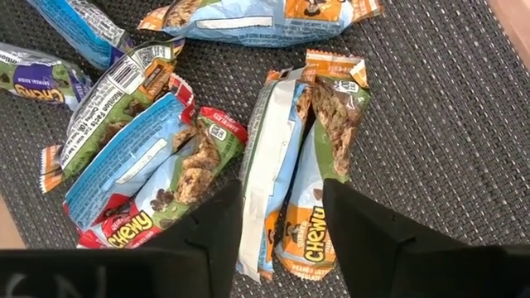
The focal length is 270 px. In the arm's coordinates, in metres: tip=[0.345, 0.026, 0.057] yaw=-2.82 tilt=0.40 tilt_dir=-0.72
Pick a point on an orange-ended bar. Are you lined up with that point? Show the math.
Orange-ended bar: at (327, 141)
Spot straight below the gripper: (298, 178)
Error right in the image ≈ 0.017 m
Error up in the image ≈ 0.022 m
Image right, in the arm's axes = (cos(yaw), sin(yaw)) = (cos(-2.82), sin(-2.82)) = (-0.949, -0.316)
Image up, in the arm's axes = (-sin(yaw), cos(yaw)) = (0.316, -0.949)
Move = error right × image right + error up × image up = 0.017 × (-0.949, -0.316) + 0.022 × (0.316, -0.949) = (-0.009, -0.026) m
Target = tip + move = (0.345, 0.026) + (-0.009, -0.026) = (0.336, 0.000) m
Distance to move = √((-0.009)² + (-0.026)²) = 0.028 m
Lined up (within 0.02 m)? 0.028 ≥ 0.02, so no
